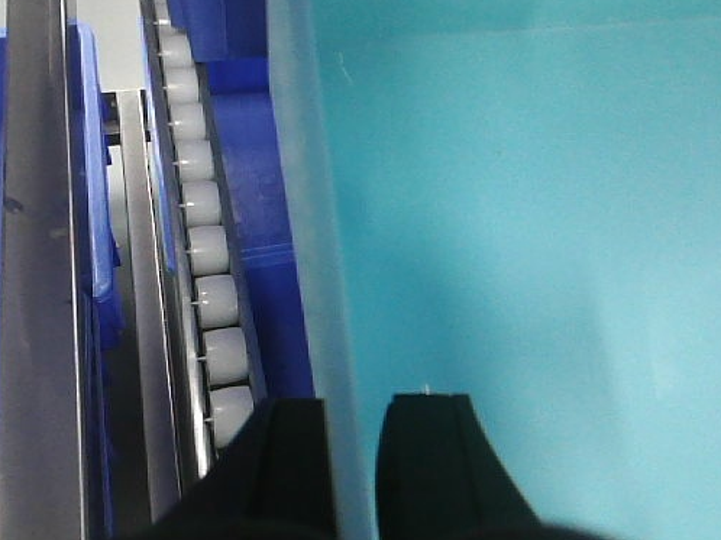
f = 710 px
1. Work out how far point [526, 36] is from the camera's viewpoint. Use a full sentence.
Measured from the camera, point [526, 36] is 0.221 metres away.
2. Tell me the distance between point [534, 403] and point [64, 41]. Use a full sentence.
A straight line from point [534, 403] to point [64, 41] would be 0.408 metres long.
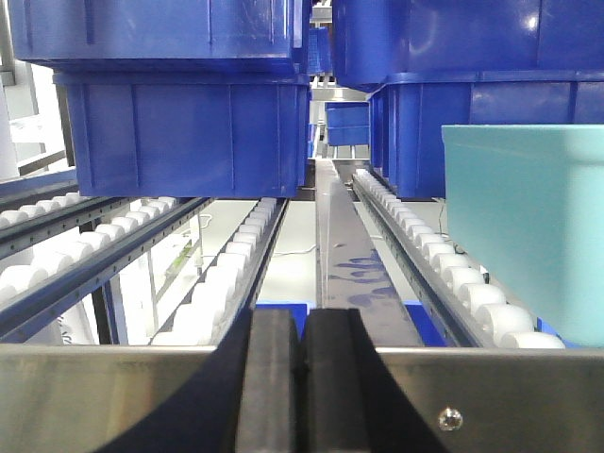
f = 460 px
3. Work out how far point [282, 338] is from the camera's viewpoint. Use a full sentence.
Measured from the camera, point [282, 338] is 0.099 metres away.
4. Tell me the distance between point [282, 338] and point [42, 213]. Use a full sentence.
A straight line from point [282, 338] to point [42, 213] would be 0.623 metres long.
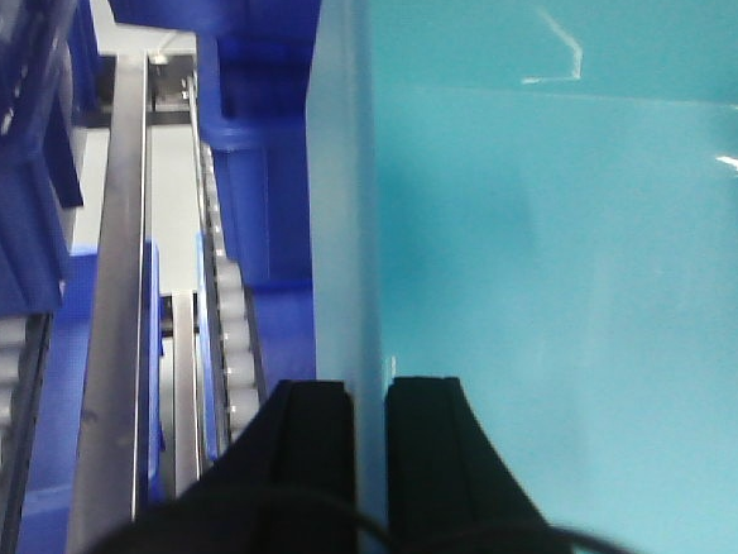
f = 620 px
5. Work out how far point [15, 154] is from the camera's viewpoint. Use a full sentence.
Measured from the camera, point [15, 154] is 0.408 metres away.
6. Tell me the distance between point [90, 493] and point [479, 109]. Use a full sentence.
A straight line from point [90, 493] to point [479, 109] would be 0.322 metres long.
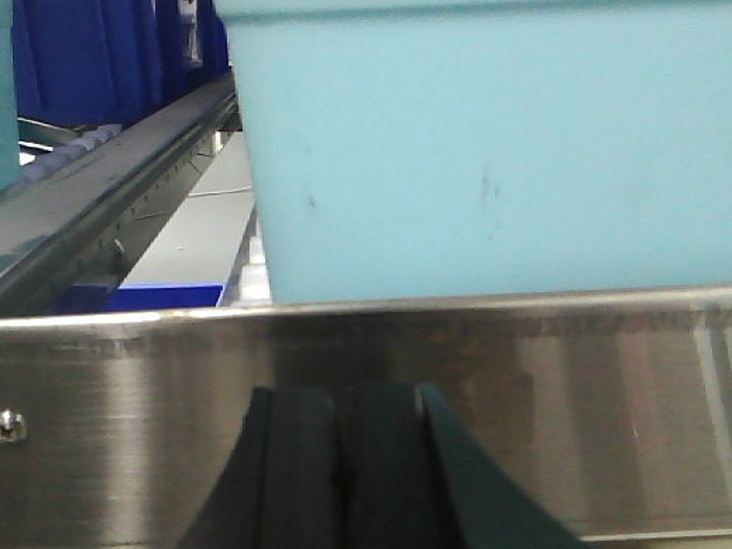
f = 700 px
7. Work out how far point [89, 376] is from the camera's viewpoint. Use a full sentence.
Measured from the camera, point [89, 376] is 0.186 metres away.
8. Tell me the distance between point [89, 376] and point [415, 479]. Use a full sentence.
A straight line from point [89, 376] to point [415, 479] would be 0.124 metres long.
